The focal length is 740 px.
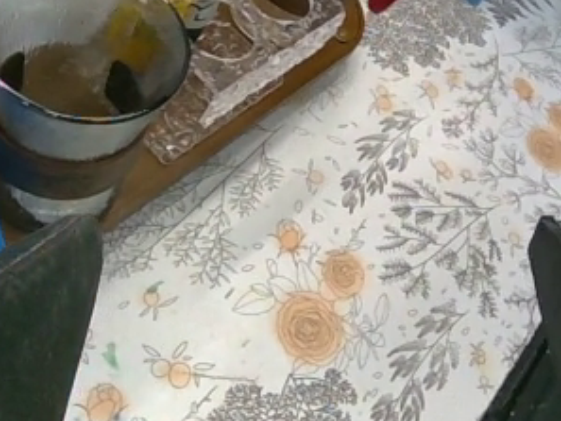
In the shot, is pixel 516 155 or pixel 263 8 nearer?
pixel 263 8

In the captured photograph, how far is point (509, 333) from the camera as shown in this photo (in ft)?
1.528

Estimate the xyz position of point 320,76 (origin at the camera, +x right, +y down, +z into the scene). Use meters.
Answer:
(0.028, -0.093, 0.505)

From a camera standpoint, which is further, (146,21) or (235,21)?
(235,21)

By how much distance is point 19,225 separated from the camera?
1.158 ft

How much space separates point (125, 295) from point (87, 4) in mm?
150

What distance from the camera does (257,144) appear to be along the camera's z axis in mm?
459

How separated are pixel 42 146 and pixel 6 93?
3.0 cm

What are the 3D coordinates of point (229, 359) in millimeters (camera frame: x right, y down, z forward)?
(-26, 76, 392)

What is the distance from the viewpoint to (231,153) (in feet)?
1.476

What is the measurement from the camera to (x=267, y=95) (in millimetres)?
447

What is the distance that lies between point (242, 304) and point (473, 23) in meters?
0.329

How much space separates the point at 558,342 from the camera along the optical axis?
13.4 cm

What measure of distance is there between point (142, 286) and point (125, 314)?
0.018m

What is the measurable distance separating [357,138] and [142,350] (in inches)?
7.96

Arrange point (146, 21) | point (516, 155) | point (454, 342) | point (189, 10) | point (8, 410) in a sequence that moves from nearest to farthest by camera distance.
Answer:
point (8, 410) < point (146, 21) < point (189, 10) < point (454, 342) < point (516, 155)

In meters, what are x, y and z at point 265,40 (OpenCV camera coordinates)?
(-0.007, -0.083, 0.357)

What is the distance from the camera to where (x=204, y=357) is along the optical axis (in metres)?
0.388

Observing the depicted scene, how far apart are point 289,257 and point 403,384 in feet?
0.313

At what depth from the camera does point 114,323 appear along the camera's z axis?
0.379 m

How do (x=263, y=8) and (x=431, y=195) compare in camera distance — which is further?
(x=431, y=195)

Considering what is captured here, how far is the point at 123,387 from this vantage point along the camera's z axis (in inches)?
14.45

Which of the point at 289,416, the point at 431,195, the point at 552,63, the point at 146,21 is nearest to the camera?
the point at 146,21
